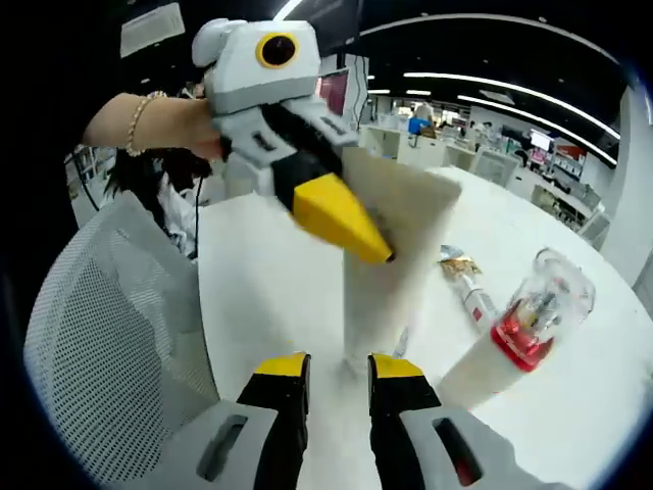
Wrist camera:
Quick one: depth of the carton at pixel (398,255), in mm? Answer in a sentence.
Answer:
The carton at pixel (398,255) appears at a camera distance of 94 mm.
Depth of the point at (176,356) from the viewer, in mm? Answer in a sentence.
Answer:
Looking through the camera, the point at (176,356) is about 167 mm away.
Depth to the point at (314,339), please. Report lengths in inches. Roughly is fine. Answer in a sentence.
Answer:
Measured from the camera, the point at (314,339) is 9 in away.
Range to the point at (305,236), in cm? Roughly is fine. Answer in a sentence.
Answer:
In this image, the depth of the point at (305,236) is roughly 38 cm.
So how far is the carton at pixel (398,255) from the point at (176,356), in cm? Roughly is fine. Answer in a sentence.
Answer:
Taking depth into account, the carton at pixel (398,255) and the point at (176,356) are 25 cm apart.
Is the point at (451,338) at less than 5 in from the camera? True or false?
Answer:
False
